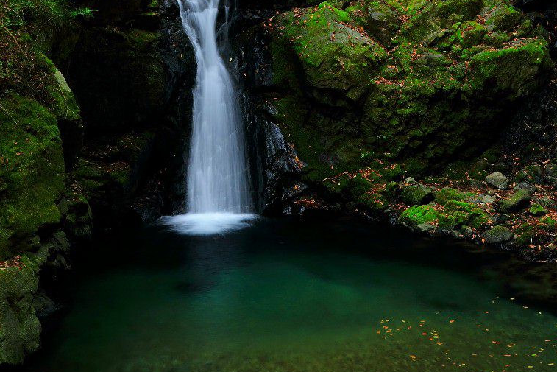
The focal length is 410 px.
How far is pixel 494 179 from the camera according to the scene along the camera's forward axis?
1233 centimetres

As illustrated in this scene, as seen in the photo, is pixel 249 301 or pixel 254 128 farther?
pixel 254 128

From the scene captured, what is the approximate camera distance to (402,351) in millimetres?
5306

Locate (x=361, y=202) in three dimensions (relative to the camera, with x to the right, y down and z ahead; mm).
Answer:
(2630, 536, 13156)

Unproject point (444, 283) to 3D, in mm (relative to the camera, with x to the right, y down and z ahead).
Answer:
(3137, 1857, 7913)

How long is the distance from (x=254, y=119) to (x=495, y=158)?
7.99m

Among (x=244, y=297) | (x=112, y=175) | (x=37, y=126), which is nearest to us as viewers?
(x=37, y=126)

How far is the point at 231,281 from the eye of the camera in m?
8.12

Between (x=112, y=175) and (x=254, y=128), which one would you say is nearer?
(x=112, y=175)

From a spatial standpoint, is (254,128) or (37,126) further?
(254,128)

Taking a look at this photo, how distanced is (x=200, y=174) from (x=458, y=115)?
28.4 ft

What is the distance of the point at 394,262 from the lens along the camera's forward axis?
30.3ft

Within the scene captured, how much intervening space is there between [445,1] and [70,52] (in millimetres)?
11388

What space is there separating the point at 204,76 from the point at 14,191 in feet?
33.3

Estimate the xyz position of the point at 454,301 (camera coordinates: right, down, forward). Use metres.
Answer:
(2.98, 1.96, 7.07)

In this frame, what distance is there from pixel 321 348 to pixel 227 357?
1.22 m

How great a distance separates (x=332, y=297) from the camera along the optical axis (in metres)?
7.32

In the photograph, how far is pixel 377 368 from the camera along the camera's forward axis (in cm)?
487

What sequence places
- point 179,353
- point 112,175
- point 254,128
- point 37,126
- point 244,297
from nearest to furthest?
point 179,353
point 37,126
point 244,297
point 112,175
point 254,128

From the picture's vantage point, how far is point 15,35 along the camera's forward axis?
663cm

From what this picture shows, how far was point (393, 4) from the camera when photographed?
1445cm

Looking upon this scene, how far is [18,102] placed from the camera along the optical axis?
6124 mm

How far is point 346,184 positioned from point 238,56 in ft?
20.7
